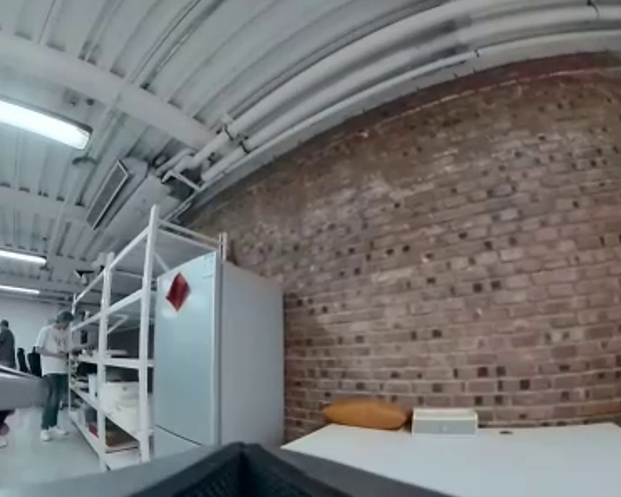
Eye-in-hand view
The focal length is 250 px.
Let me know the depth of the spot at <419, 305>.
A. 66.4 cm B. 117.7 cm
B
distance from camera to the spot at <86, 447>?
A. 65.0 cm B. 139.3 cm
B
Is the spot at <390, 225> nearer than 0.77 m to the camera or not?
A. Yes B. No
B
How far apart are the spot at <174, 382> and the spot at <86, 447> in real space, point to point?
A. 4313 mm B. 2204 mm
B
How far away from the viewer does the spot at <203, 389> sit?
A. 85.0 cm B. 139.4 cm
A
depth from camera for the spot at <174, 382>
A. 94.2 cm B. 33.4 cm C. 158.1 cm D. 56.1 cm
A
